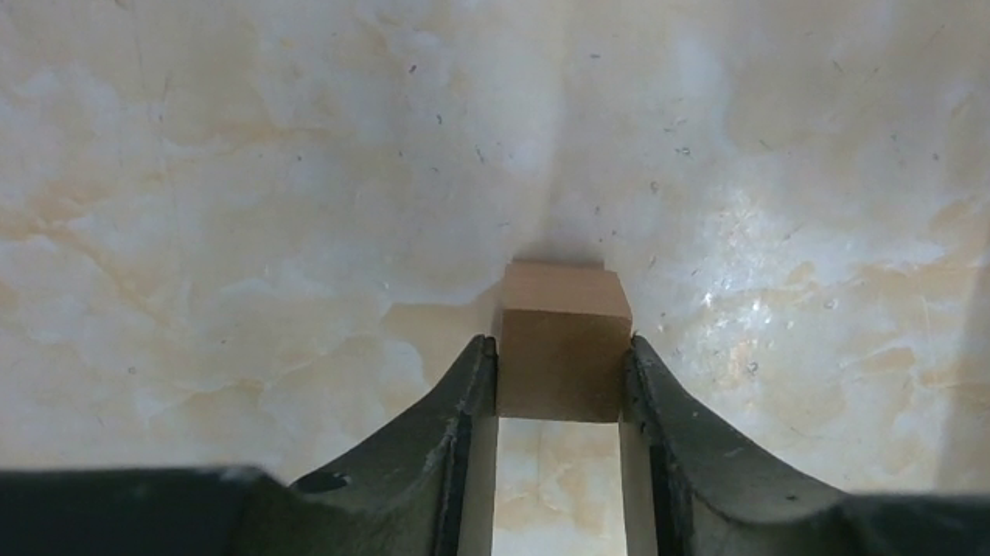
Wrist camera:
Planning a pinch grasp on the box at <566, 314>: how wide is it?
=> 2.6 cm, roughly.
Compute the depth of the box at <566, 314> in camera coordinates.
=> The camera is 12.9 cm from the box at <566, 314>.
